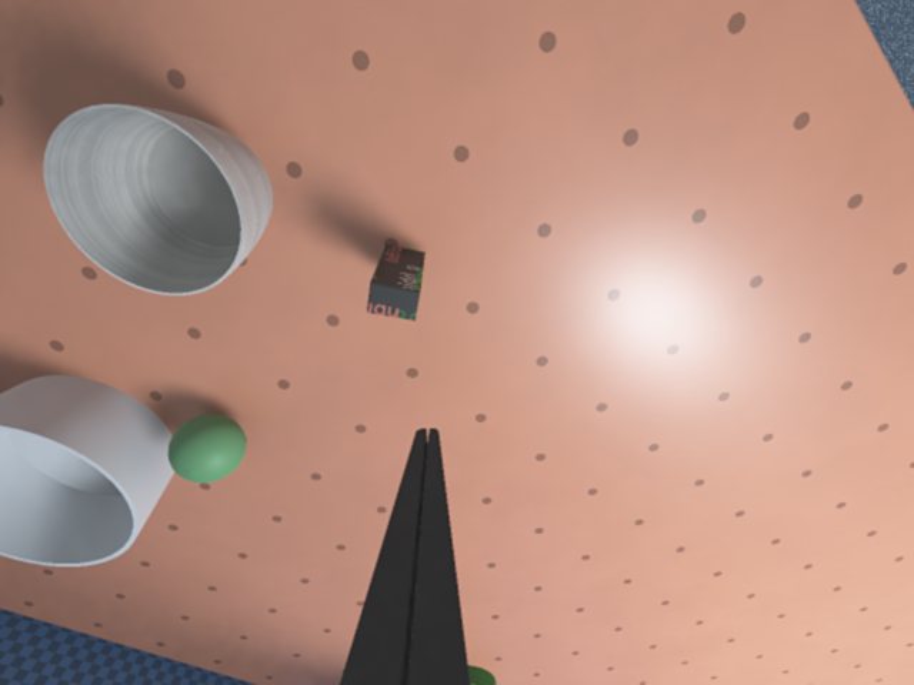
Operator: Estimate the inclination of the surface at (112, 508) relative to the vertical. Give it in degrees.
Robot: 6
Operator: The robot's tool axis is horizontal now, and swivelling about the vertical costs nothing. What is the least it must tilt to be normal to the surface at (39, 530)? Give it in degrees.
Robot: 5
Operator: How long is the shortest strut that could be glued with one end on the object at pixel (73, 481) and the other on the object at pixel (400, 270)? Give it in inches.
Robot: 7.2
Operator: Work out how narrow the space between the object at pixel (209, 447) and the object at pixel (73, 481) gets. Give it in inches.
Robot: 0.6
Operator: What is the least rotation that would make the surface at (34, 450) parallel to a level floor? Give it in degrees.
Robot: 0
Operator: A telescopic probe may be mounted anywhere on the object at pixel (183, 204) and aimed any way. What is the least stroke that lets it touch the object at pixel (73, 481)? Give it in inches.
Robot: 4.5
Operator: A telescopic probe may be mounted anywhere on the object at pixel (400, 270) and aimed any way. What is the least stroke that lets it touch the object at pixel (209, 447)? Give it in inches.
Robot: 5.5
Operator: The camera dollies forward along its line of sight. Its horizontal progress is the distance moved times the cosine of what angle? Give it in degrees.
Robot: 61
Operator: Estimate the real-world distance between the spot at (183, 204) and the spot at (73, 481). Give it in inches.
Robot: 9.4
